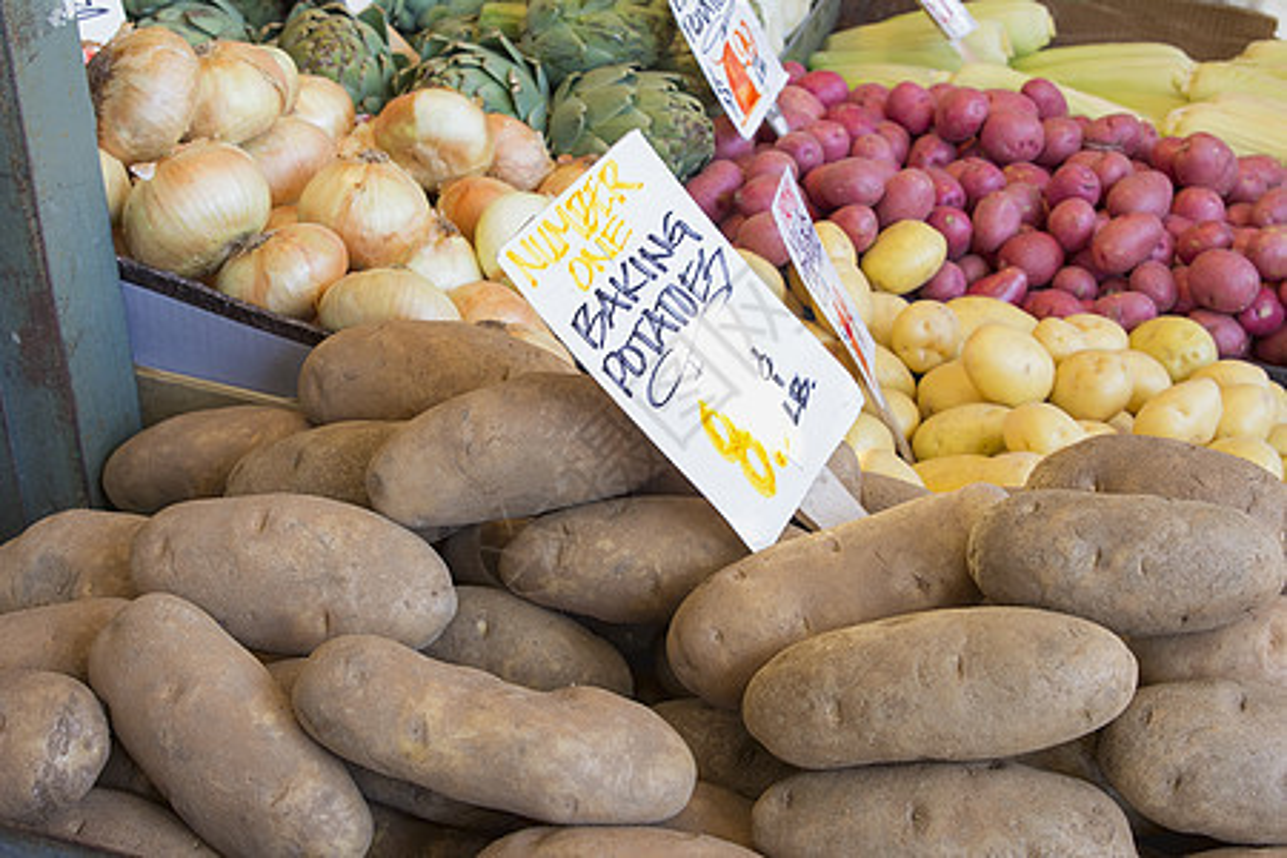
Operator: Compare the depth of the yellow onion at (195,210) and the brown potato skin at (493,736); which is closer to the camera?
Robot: The brown potato skin
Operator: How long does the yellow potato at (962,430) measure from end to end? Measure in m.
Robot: Approx. 0.057 metres
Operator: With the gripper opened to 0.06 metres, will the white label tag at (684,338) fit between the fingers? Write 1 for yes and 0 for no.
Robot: 0
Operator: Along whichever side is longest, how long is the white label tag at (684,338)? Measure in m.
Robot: Approx. 0.164 metres
